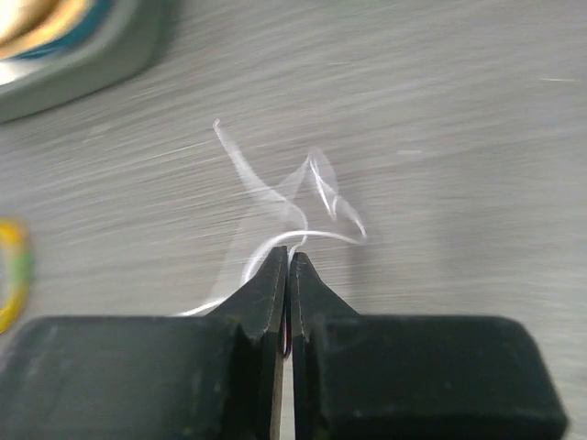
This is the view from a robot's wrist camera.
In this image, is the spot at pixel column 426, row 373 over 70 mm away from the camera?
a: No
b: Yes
a: No
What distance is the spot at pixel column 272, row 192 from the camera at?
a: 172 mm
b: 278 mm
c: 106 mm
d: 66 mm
b: 278 mm
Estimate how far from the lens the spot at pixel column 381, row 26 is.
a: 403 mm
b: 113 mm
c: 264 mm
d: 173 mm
c: 264 mm
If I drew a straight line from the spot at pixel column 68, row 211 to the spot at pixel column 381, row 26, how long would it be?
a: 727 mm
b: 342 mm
b: 342 mm
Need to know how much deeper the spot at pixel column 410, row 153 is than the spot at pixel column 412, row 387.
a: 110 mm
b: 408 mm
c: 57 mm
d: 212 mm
d: 212 mm
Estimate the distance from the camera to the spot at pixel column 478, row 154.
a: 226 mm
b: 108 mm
a: 226 mm
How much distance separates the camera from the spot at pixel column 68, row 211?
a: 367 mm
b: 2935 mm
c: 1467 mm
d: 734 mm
a: 367 mm
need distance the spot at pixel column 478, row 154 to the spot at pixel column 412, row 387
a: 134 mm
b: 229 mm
b: 229 mm
